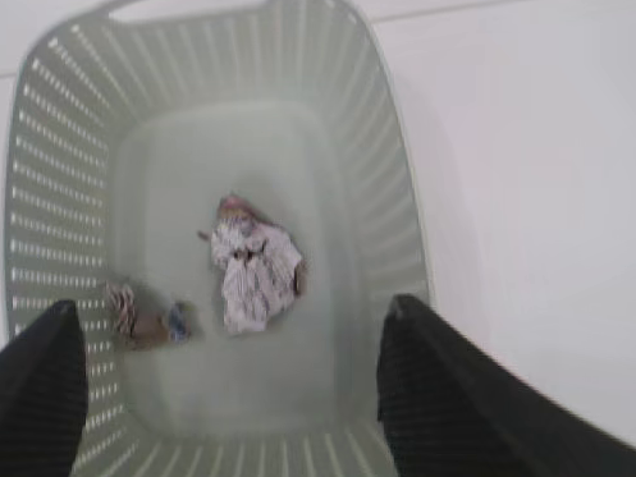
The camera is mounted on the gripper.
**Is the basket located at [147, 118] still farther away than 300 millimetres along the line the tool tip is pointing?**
Nope

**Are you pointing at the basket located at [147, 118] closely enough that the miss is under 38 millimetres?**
Nope

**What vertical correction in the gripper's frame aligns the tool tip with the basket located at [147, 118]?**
Down by 35 millimetres

